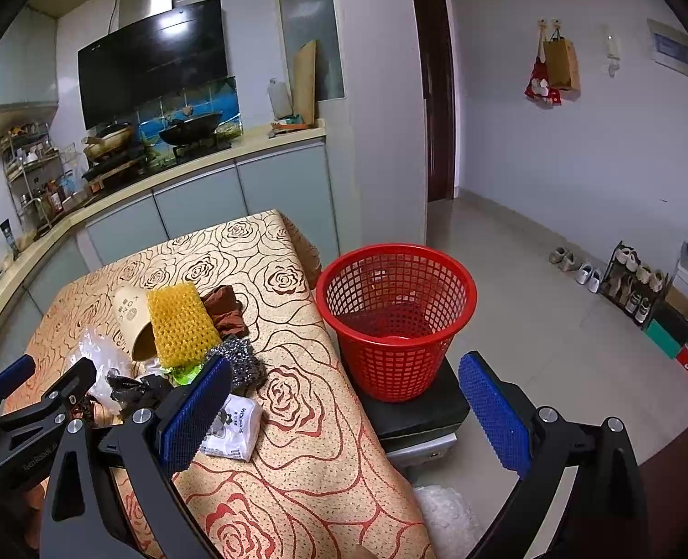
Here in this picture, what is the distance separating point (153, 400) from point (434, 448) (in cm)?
46.1

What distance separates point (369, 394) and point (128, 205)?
3.653 ft

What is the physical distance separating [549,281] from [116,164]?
2258 mm

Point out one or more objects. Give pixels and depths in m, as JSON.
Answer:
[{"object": "red basket", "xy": [396, 319], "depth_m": 0.499}]

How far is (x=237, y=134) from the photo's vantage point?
1.357 m

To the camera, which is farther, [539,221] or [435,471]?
[539,221]

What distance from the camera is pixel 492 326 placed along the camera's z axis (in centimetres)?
111.8

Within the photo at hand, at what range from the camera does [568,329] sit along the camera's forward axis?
100.7cm

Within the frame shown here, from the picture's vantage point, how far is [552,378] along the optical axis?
84.0 centimetres

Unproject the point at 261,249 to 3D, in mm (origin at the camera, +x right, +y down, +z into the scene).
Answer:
(-139, -50, 458)

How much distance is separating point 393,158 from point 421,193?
21.8cm

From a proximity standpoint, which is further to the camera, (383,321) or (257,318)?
(383,321)

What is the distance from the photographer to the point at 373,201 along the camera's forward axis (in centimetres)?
103.9

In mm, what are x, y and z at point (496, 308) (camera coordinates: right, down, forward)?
(726, 137, 1200)

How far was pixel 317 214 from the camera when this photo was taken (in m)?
1.266

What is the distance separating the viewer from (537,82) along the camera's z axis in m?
1.072

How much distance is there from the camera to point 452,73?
1675 mm

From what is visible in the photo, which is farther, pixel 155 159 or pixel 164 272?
pixel 155 159
